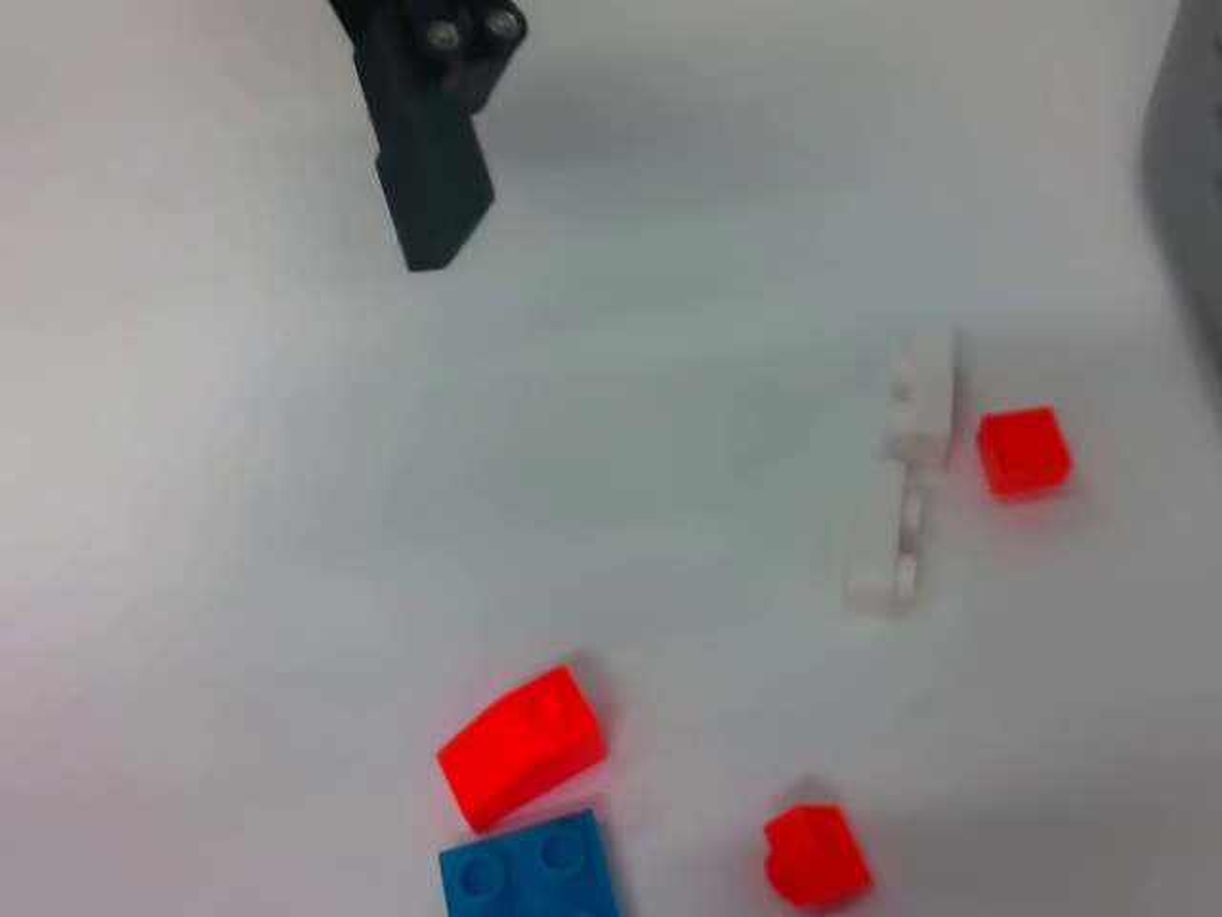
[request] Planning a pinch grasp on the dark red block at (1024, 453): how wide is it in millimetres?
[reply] 17
